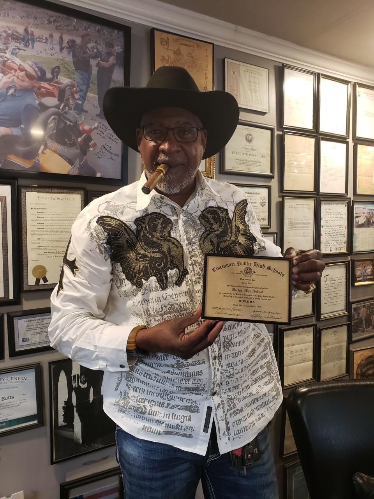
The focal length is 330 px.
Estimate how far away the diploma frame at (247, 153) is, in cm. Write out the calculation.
Opposite edges: (247, 122), (247, 176)
Actual span ≈ 26.8 cm
Apparent span = 176 - 122 = 54 px
Depth = focal length · actual span / apparent span = 330 · 26.8 / 54 = 163.8 cm
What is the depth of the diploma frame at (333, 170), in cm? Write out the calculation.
Opposite edges: (334, 140), (333, 195)
Actual span ≈ 32.0 cm
Apparent span = √((334 - 333)² + (195 - 140)²) = 55 px
Depth = focal length · actual span / apparent span = 330 · 32.0 / 55 = 192.0 cm
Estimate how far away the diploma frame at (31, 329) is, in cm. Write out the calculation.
Opposite edges: (29, 309), (29, 354)
Actual span ≈ 16.5 cm
Apparent span = 354 - 309 = 45 px
Depth = focal length · actual span / apparent span = 330 · 16.5 / 45 = 121.0 cm
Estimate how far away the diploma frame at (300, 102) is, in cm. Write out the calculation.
Opposite edges: (299, 69), (297, 129)
Actual span ≈ 32.3 cm
Apparent span = √((299 - 297)² + (129 - 69)²) = 60 px
Depth = focal length · actual span / apparent span = 330 · 32.3 / 60 = 177.6 cm
